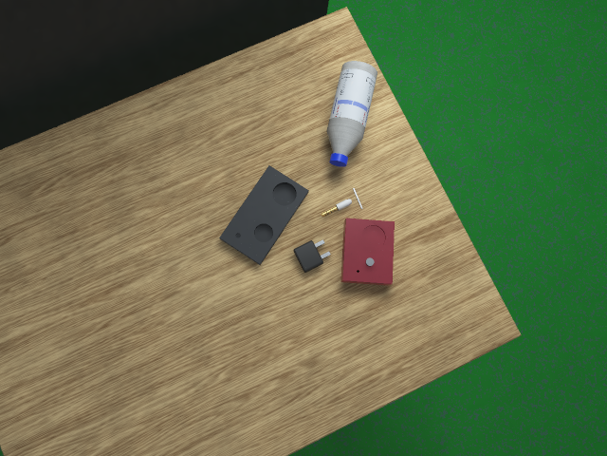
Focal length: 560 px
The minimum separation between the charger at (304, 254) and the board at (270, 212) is 1.3in.
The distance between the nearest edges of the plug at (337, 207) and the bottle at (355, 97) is 2.2in.
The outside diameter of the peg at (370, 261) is 0.5in.
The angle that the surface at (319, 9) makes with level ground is 90°.
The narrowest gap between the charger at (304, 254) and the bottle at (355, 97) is 5.2in.
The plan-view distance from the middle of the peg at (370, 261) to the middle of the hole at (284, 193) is 7.3in.
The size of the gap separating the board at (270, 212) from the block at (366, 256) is 3.1in.
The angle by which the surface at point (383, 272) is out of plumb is 90°.
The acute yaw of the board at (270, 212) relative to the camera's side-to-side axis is 57°.
